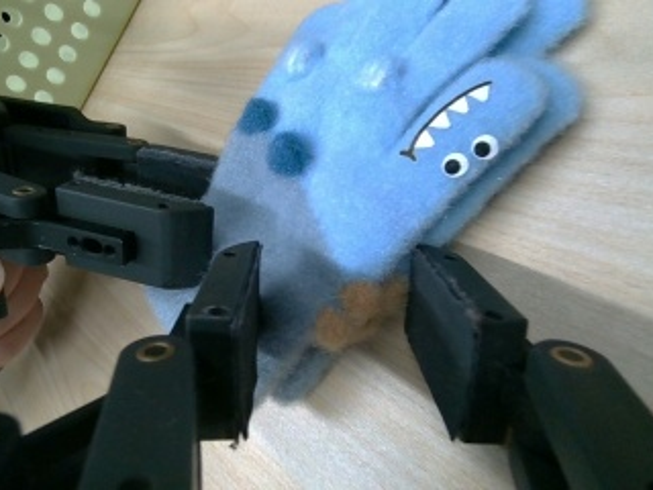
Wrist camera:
distance the gloves at <390, 154> to pixel <74, 331> (inches)	6.7
camera depth of pixel <74, 331> (inches)	7.8
pixel <643, 221> depth estimate (inches)	3.7
camera-to-gloves at <390, 154> distance (inches)	4.4
estimated 3D distance, pixel <29, 84> to pixel <196, 154> (inches)	6.5
depth at pixel <29, 84> (inches)	9.4
